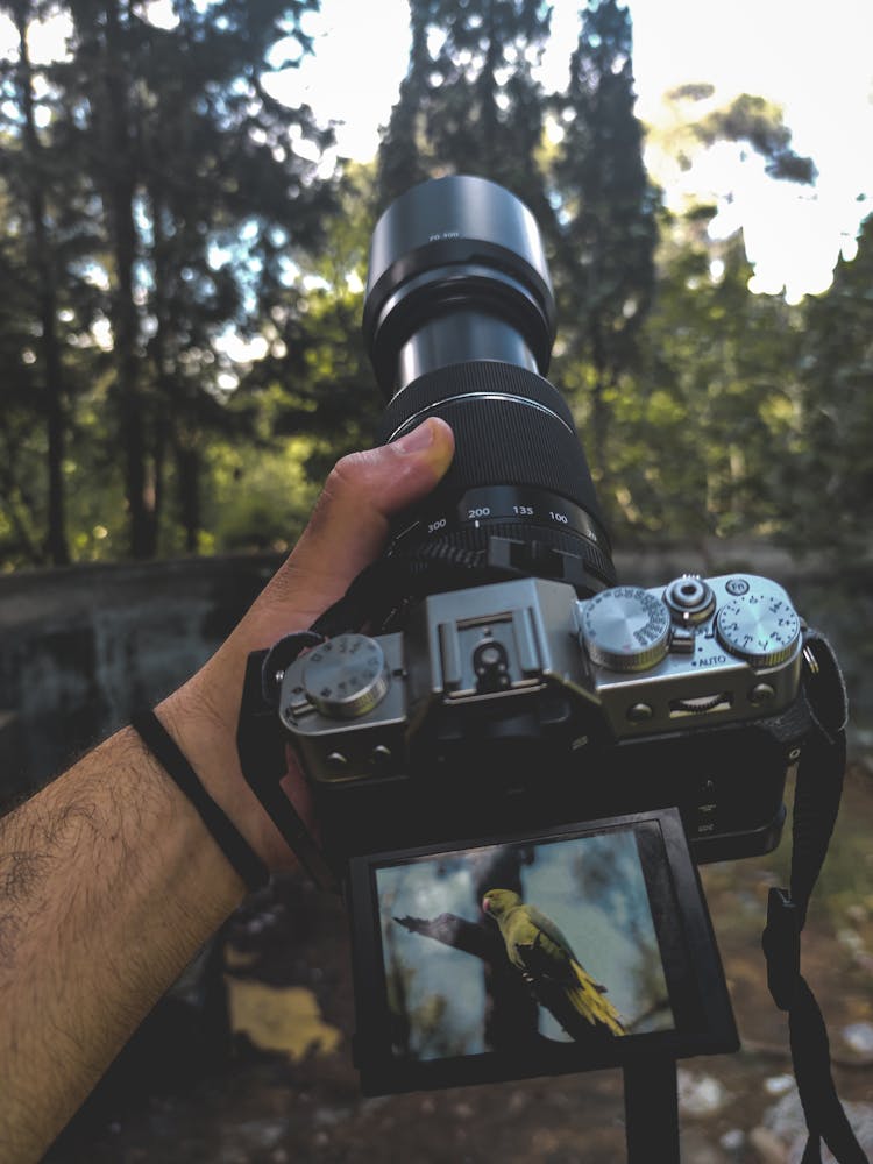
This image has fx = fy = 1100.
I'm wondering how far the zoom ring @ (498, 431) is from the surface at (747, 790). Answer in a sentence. The distance of the surface at (747, 790) from the zoom ring @ (498, 431) is about 13.1 centimetres.
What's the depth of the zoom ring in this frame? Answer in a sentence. Looking through the camera, the zoom ring is about 34.3 centimetres away.
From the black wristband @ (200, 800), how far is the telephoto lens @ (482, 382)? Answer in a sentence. The segment joining the black wristband @ (200, 800) and the telephoto lens @ (482, 382) has a length of 15.9 centimetres.
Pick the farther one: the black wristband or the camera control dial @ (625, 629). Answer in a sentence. Of the black wristband and the camera control dial @ (625, 629), the camera is farther from the black wristband.
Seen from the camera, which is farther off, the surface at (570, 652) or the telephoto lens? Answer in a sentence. Out of the surface at (570, 652) and the telephoto lens, the one further from the camera is the telephoto lens.
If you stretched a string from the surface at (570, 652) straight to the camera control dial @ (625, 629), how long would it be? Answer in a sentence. The estimated distance from the camera control dial @ (625, 629) to the surface at (570, 652) is 1.5 centimetres.
